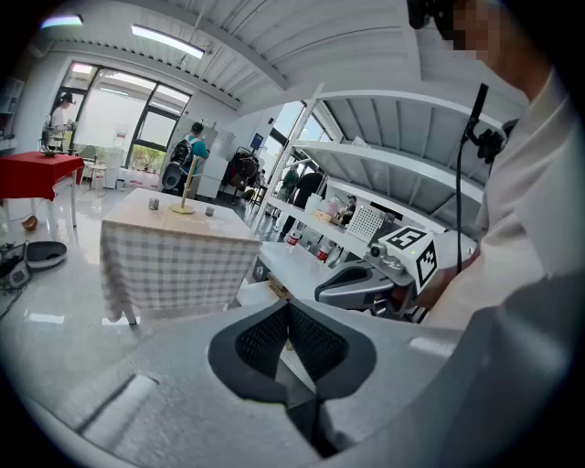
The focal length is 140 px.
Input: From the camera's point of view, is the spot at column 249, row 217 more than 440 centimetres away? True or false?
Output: false
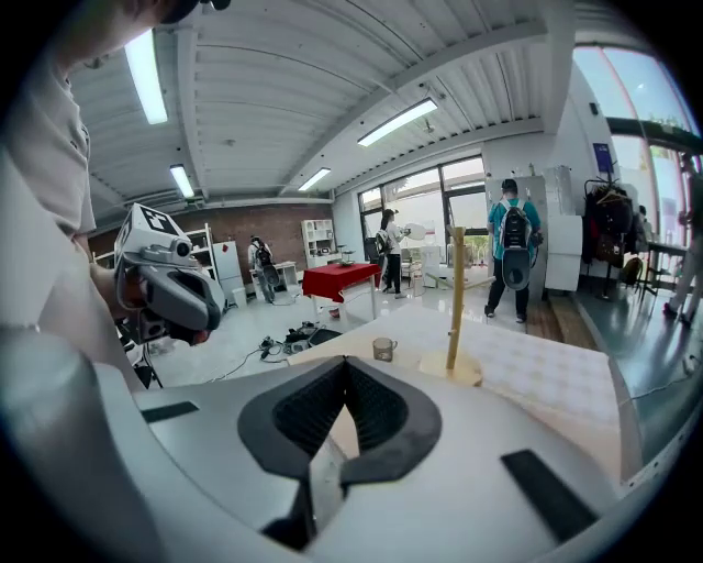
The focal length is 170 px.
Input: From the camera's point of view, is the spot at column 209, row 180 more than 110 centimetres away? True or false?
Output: true
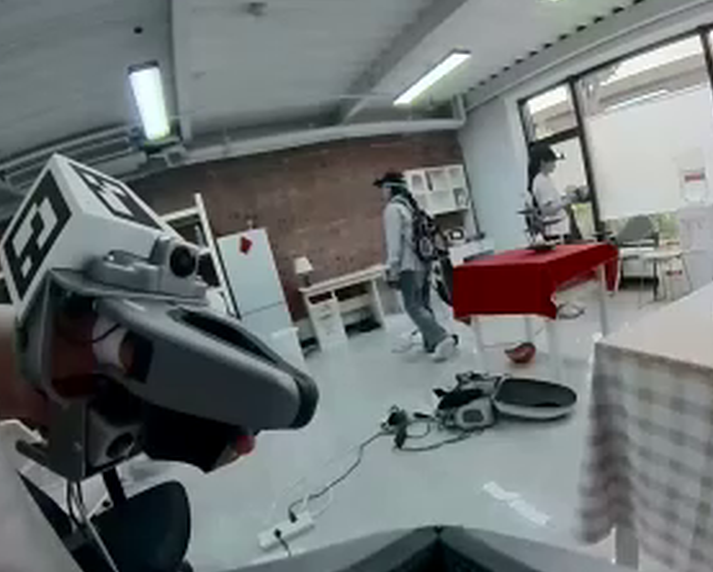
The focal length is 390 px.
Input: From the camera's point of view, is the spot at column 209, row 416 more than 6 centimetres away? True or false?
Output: true
